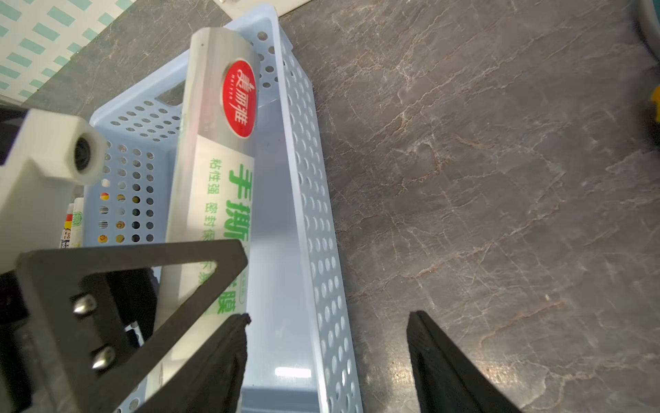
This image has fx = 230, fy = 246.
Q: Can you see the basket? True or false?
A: True
